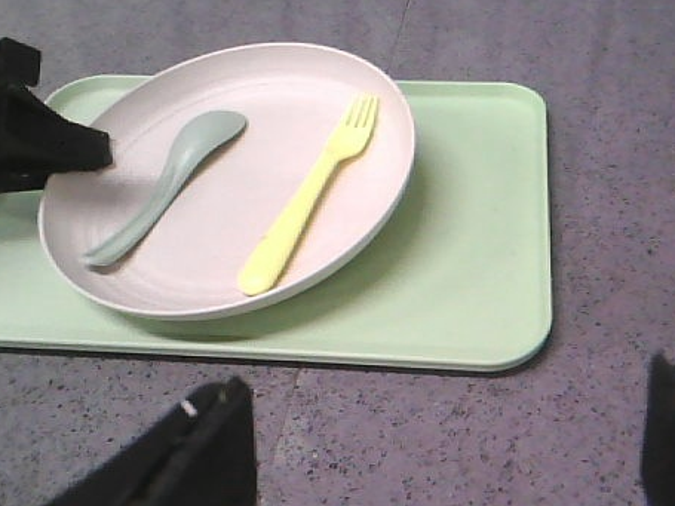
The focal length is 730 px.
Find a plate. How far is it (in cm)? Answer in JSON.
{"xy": [294, 89], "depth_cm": 52.8}
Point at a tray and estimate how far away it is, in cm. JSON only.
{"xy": [445, 291], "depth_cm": 40.9}
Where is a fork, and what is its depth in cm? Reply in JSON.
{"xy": [261, 269], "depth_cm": 42.2}
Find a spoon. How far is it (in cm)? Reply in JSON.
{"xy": [212, 128], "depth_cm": 51.5}
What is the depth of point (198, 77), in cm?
52.1
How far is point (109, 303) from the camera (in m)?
0.379
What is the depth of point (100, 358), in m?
0.388
